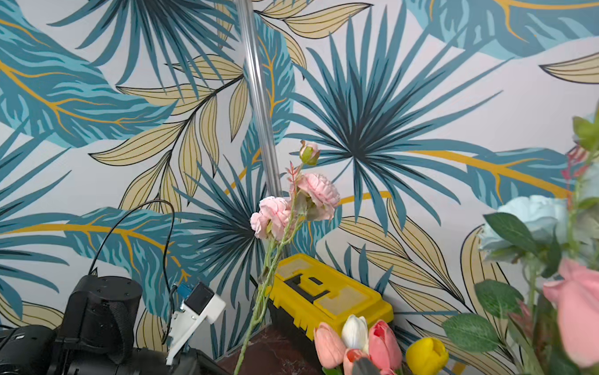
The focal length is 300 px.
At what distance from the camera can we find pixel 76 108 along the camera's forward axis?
23.40 inches

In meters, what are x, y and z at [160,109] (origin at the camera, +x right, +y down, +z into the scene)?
(-0.345, -0.178, 0.716)

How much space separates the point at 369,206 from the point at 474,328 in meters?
0.490

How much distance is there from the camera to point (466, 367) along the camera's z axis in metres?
0.662

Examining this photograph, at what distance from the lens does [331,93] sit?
2.461 ft

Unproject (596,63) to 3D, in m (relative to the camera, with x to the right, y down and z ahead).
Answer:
(0.395, -0.153, 0.447)

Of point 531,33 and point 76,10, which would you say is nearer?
point 531,33

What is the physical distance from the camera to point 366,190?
2.437 feet

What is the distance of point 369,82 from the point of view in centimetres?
67.6

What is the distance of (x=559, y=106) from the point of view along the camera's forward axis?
0.482 meters

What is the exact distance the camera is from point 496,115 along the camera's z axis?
0.535 meters

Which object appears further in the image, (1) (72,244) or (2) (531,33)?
(1) (72,244)

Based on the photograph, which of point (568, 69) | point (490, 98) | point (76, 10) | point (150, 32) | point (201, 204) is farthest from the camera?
point (201, 204)

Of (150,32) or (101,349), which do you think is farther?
(150,32)

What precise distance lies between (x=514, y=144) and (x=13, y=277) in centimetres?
94.0

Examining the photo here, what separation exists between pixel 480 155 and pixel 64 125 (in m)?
0.806

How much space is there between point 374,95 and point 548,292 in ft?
1.738

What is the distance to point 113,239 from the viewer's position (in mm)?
655

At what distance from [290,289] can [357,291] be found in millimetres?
167

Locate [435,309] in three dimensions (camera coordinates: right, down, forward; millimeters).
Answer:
(300, 255, 686)

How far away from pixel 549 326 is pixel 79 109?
0.777m

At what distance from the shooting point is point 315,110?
798mm

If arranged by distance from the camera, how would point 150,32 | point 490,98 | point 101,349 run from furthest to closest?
point 150,32 → point 490,98 → point 101,349
